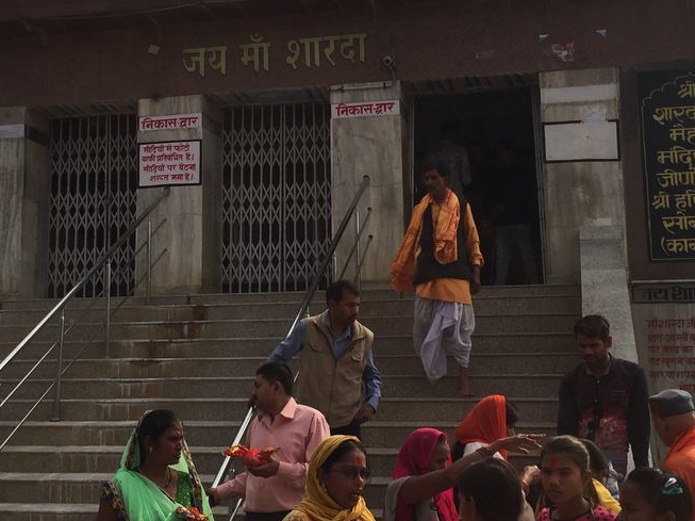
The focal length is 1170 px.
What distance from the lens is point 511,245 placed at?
498 inches

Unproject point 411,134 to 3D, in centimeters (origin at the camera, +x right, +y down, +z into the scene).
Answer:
(64, -127, 1186)

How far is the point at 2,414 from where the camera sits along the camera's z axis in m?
8.52

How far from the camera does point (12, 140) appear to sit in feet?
39.8

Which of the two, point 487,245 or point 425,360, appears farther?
point 487,245

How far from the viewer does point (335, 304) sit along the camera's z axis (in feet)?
21.2

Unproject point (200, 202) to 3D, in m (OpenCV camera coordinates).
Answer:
(-1.48, -0.58, 11.69)

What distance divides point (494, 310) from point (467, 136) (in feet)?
16.2

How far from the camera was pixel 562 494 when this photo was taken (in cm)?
399

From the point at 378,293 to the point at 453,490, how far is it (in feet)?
19.3

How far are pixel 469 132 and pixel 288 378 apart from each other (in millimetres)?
9572

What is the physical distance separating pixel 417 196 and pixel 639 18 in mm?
2740

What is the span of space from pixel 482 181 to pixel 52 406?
23.5ft

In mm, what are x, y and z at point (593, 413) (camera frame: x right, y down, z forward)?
(1186, 738, 5818)

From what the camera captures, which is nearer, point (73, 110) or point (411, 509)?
point (411, 509)

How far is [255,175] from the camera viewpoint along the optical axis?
481 inches

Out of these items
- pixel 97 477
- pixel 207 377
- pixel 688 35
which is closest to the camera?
pixel 97 477

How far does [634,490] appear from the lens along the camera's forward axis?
3397 mm

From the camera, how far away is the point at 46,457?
25.1 ft

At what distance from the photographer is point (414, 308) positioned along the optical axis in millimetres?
8749

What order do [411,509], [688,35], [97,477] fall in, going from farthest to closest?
1. [688,35]
2. [97,477]
3. [411,509]

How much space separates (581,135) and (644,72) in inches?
33.8
